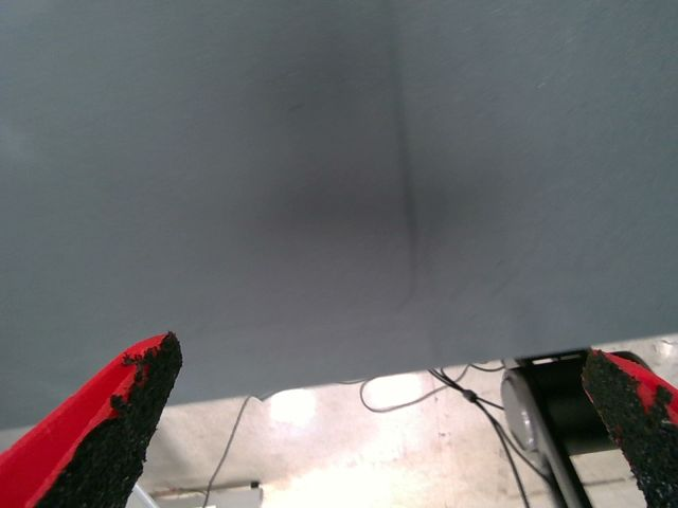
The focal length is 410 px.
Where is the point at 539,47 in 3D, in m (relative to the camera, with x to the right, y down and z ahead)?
(0.078, -0.085, 0.164)

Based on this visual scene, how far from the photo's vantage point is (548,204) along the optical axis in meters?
0.204

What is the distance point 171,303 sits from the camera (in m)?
0.224

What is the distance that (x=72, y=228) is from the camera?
0.643ft

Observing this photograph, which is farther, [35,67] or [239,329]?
[239,329]

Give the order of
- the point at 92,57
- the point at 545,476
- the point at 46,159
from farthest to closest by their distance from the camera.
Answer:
1. the point at 545,476
2. the point at 46,159
3. the point at 92,57

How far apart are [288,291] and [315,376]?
0.230ft

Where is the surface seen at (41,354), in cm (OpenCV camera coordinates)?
(-17.9, 5.7, 24.0)

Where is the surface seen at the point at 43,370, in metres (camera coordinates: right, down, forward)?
(-0.183, 0.069, 0.247)

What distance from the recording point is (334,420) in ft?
5.706

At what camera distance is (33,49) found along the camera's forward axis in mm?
155

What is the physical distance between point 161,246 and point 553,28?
198mm

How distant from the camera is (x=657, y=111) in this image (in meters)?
0.181

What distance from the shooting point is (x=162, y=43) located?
0.157 meters

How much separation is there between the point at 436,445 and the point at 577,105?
1979 mm

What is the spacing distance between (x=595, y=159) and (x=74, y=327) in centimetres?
28.6

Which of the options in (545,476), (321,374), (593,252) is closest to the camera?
(593,252)

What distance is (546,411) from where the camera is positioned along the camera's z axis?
0.520 meters

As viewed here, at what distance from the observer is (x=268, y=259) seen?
0.212m

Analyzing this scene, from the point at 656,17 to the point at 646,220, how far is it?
0.098 meters

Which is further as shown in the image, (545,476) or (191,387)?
(545,476)

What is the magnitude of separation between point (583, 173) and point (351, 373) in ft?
0.567

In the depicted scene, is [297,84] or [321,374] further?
[321,374]
